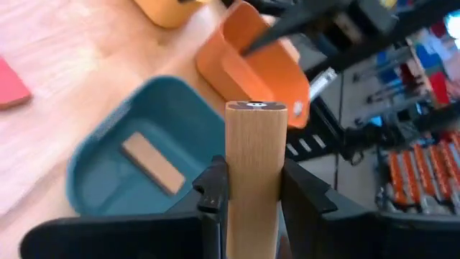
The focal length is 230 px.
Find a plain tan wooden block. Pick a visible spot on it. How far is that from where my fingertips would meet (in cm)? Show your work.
Where the fingertips would meet: at (253, 172), depth ≈ 11.0 cm
Plain tan wooden block: at (144, 155), depth ≈ 24.7 cm
Forward = object depth - fingertip depth = 24.7 - 11.0 = 13.7 cm
Right of the fingertips ≈ -10.3 cm
Down from the fingertips ≈ 0.6 cm
Distance = √(forward² + right² + down²) = √(13.7² + (-10.3)² + 0.6²) = 17.2 cm
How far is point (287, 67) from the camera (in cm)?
44.3
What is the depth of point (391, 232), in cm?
4.2
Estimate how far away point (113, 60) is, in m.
0.276
